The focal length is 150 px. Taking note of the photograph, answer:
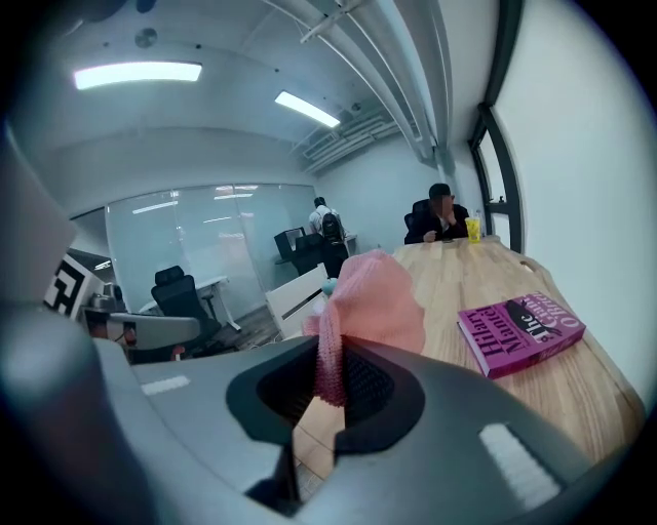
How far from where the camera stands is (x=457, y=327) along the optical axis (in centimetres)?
27.1

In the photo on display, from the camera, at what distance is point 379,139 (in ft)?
9.595

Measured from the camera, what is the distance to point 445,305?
362 millimetres

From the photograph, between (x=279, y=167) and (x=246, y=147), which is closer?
(x=246, y=147)

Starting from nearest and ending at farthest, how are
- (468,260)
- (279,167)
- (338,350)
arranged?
(338,350) < (468,260) < (279,167)

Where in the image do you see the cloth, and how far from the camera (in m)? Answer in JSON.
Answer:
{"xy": [370, 297], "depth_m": 0.104}

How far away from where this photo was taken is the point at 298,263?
161.7 cm

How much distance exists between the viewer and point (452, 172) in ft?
6.304

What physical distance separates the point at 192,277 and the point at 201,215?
123.5 centimetres

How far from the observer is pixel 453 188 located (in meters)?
1.997

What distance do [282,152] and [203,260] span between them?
3.136m

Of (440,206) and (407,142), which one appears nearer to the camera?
(440,206)

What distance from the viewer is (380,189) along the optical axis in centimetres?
330.5

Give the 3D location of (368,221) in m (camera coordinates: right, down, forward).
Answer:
(0.903, -0.931, 3.731)

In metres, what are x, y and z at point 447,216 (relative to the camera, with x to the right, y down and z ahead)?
(0.920, -0.339, 1.041)

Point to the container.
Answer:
(329, 291)

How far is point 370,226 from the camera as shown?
3.729m

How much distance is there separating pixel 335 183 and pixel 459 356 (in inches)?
172.18

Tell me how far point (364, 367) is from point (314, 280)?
0.689 metres
